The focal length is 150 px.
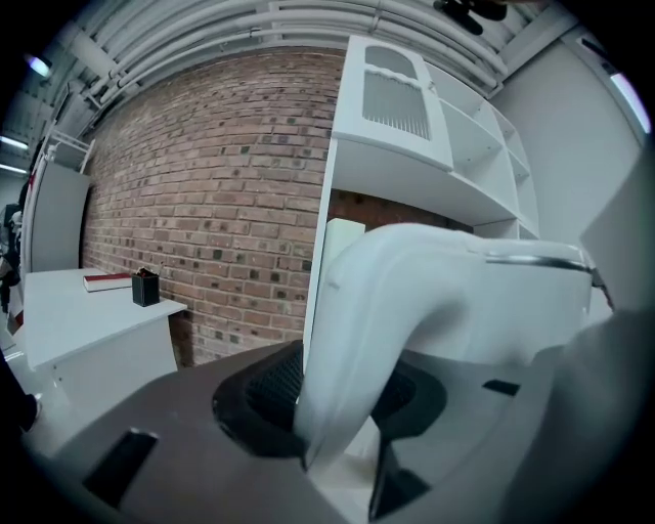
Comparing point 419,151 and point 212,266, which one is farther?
point 212,266

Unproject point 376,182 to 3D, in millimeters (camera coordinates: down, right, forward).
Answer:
(-262, 159, 461)

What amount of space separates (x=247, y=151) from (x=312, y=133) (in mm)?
317

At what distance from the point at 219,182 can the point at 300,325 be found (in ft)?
2.443

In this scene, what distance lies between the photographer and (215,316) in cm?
60.1

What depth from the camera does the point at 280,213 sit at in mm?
607

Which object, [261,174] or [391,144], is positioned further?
[261,174]

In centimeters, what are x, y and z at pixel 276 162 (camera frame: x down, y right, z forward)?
(-44.4, -22.2, 59.5)

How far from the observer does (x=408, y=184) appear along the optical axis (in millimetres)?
427

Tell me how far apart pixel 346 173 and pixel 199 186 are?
0.691m

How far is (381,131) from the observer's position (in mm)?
277

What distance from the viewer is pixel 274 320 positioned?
0.624m

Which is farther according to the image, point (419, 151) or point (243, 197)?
point (243, 197)

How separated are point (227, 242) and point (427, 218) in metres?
0.912

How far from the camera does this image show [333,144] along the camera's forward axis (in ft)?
0.944

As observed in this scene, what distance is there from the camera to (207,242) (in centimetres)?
58.7

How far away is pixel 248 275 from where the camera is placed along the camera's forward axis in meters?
0.608

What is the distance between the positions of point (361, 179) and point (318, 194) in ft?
0.698

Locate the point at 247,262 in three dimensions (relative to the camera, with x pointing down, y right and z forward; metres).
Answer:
(-0.001, -0.335, 0.605)

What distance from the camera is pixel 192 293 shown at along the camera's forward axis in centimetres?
58.8

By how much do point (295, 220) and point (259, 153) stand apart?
1.232ft
